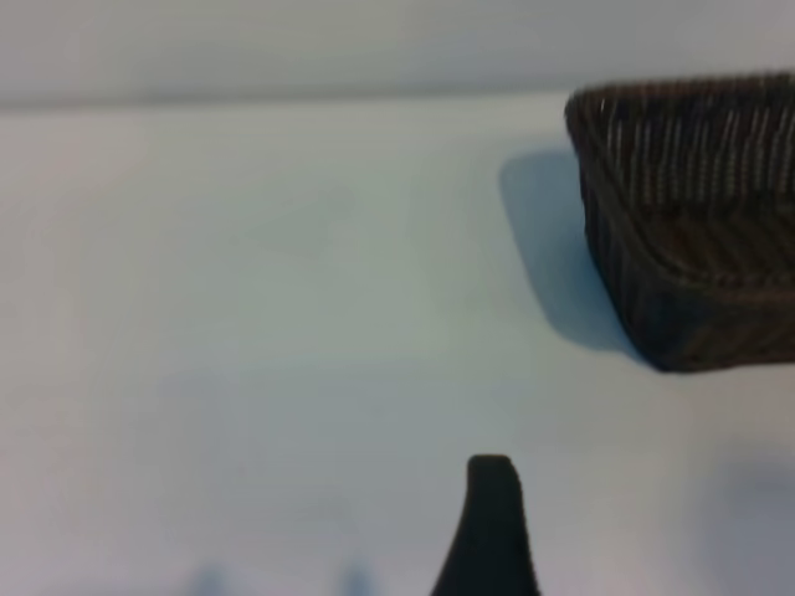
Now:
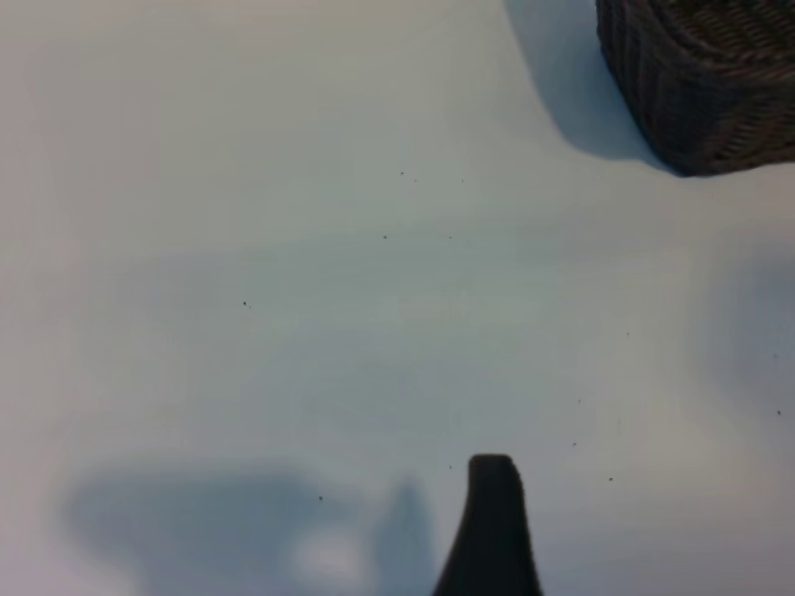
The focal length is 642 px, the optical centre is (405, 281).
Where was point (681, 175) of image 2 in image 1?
[660, 370]
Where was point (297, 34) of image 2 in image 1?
[311, 207]
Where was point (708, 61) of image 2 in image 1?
[683, 279]
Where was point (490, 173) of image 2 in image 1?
[482, 355]
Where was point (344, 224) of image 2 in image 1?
[341, 397]
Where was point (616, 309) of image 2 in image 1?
[600, 506]
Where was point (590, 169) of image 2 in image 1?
[576, 358]
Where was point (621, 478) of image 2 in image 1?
out of view
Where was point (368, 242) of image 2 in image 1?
[362, 418]
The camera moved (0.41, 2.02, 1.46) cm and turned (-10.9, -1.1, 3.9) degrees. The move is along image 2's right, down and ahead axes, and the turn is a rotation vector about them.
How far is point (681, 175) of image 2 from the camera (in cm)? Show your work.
Match in image 1: (660, 370)
Lens distortion: small
With the camera's turn undone = (660, 370) rotated by (10.9, 1.1, -3.9) degrees = (674, 230)
Disparity in y = 230 - 175 = 55 px
Pixels from centre = 230 - 281 = -51 px
Depth = (focal length × move down - pixels from centre × move ahead) / disparity = (642 × 2.02 - (-51) × 1.46) / 55 = (1296.84 - (-74.46)) / 55 = 1371.3 / 55 = 24.9 cm
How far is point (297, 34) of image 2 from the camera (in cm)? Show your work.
Match in image 1: (311, 207)
Lens distortion: small
With the camera's turn undone = (311, 207) rotated by (10.9, 1.1, -3.9) degrees = (311, 86)
Disparity in y = 86 - 34 = 52 px
Pixels from centre = 86 - 281 = -195 px
Depth = (focal length × move down - pixels from centre × move ahead) / disparity = (642 × 2.02 - (-195) × 1.46) / 52 = (1296.84 - (-284.7)) / 52 = 1581.54 / 52 = 30.4 cm
